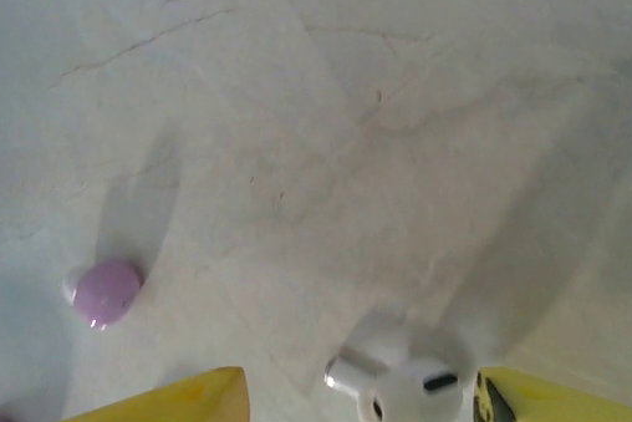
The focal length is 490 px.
To crop the white earbud @ (399, 387) out of the photo while keeping the purple earbud @ (107, 290), which edge should you trim from: top or bottom? Answer: bottom
To stop the white earbud @ (399, 387) from being pushed sideways into the purple earbud @ (107, 290), which side of the white earbud @ (399, 387) should a stopper go on, right or left, as the camera sees it? Answer: left
A graduated filter darkens the photo progressively toward its top edge. Which of the white earbud @ (399, 387) or the purple earbud @ (107, 290) gets darkened more? Answer: the purple earbud
Suppose I flip the picture like a mirror. Where does the white earbud @ (399, 387) land relative to the purple earbud @ (107, 290): left or right? Answer: left
